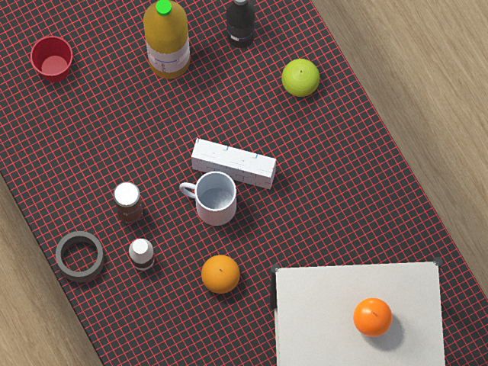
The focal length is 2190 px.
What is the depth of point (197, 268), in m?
4.496
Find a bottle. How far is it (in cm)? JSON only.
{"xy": [167, 39], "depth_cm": 438.5}
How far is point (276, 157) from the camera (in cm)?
456.2
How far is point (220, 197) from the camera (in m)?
4.534
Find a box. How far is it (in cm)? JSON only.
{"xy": [234, 163], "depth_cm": 446.6}
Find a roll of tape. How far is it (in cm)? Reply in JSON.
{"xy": [74, 239], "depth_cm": 448.8}
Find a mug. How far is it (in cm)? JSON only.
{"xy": [213, 197], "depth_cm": 453.3}
